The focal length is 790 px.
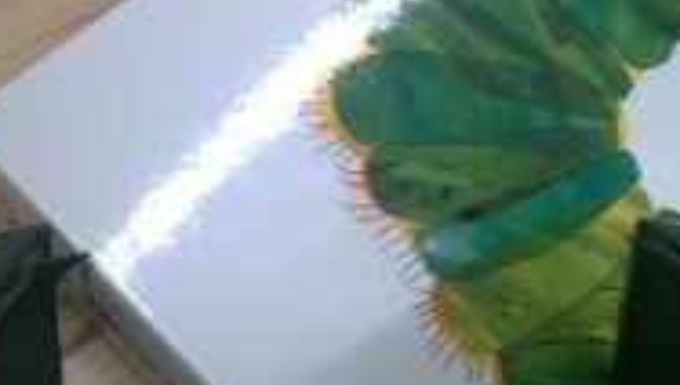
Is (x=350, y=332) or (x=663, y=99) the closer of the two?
(x=350, y=332)

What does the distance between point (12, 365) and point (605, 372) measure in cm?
6.7

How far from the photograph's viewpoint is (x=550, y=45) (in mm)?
112

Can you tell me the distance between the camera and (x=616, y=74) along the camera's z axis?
0.373ft

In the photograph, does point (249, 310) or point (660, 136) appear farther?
point (660, 136)

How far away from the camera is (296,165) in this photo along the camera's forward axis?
0.09m

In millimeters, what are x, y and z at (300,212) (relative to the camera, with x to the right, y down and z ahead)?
(-5, 2, 92)

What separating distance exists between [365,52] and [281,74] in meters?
0.01

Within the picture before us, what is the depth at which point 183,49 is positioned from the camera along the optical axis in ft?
0.32

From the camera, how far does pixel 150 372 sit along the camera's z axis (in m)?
0.10

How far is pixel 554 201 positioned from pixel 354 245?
2.8 centimetres

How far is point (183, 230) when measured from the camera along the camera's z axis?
0.09m

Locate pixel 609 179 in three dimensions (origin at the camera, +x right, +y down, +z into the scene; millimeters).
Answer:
(34, -1, 107)

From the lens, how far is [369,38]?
104 millimetres

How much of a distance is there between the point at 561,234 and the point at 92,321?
0.06 metres

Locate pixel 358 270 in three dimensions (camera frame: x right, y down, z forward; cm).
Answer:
(0.2, 0.9, 9.2)

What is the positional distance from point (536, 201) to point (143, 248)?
1.94 inches

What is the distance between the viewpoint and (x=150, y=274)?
0.282ft

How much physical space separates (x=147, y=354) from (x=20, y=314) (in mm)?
26

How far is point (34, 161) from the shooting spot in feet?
0.28
